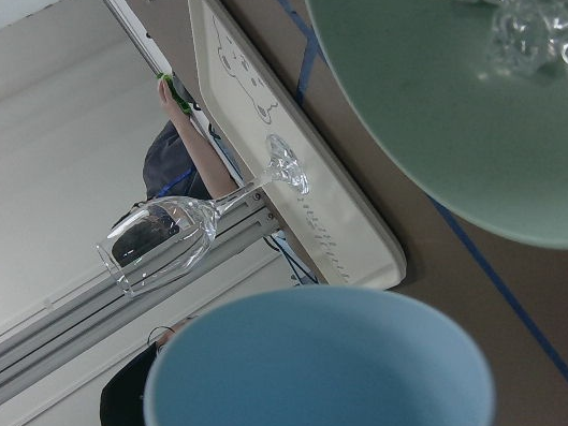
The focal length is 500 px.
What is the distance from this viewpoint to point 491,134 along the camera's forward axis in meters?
0.18

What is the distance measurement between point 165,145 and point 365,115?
4.993 feet

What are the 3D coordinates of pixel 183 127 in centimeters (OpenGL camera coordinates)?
(-27.7, 23.6, -136.3)

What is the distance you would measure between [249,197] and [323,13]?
499mm

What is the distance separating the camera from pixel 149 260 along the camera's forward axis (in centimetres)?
45.1

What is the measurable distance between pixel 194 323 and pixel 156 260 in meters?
0.29

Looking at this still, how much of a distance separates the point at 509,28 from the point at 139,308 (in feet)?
1.84

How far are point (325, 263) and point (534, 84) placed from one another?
414 mm

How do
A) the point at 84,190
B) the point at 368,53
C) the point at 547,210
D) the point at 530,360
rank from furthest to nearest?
the point at 84,190 > the point at 530,360 > the point at 368,53 > the point at 547,210

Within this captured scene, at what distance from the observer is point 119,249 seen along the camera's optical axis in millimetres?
449

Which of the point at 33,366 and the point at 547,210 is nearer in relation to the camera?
the point at 547,210

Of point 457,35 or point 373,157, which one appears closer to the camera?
point 457,35

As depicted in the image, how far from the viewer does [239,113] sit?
559 mm

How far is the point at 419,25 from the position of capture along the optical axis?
19.3 centimetres

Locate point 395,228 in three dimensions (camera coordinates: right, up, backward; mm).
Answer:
(83, -11, -374)

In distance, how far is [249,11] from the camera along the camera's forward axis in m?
0.38

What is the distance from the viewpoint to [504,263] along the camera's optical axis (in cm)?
27.8

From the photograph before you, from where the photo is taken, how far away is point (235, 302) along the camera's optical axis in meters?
0.19

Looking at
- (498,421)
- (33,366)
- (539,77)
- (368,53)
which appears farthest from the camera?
(33,366)

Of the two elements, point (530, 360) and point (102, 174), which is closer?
point (530, 360)

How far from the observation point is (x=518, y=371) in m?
0.34

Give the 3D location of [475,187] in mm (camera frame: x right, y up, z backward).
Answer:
(67, 9, -177)

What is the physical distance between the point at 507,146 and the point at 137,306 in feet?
1.79
